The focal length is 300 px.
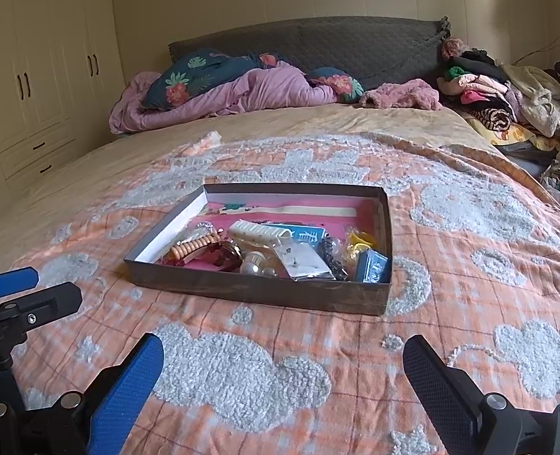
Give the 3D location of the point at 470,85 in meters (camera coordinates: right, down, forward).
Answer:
(1.026, -0.805, 1.255)

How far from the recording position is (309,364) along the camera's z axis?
23.7 centimetres

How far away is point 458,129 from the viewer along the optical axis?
0.95 metres

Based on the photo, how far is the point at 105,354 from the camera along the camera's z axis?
0.840 feet

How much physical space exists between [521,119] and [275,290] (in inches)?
69.05

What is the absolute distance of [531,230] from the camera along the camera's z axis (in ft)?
1.14

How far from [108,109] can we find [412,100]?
8.724ft

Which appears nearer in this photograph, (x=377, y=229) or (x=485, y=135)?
(x=377, y=229)

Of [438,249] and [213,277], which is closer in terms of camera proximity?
[213,277]

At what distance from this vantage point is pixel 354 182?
22.09 inches

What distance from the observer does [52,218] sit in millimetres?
620

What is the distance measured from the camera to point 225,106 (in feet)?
5.16

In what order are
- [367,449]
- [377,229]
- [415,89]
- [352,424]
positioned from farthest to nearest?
[415,89], [377,229], [352,424], [367,449]

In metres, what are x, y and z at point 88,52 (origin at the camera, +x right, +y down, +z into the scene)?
(-1.780, -1.693, 2.010)

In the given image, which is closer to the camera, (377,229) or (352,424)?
(352,424)

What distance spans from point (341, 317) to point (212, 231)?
0.718 ft

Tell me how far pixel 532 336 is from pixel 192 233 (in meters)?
0.43

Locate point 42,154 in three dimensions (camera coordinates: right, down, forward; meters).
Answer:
(-1.923, -0.648, 1.809)

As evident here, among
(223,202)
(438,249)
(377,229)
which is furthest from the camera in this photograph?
(223,202)

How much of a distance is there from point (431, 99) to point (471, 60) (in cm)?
58.6

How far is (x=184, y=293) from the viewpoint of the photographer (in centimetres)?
32.8

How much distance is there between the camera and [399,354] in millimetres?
228

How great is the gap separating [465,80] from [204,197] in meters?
1.57
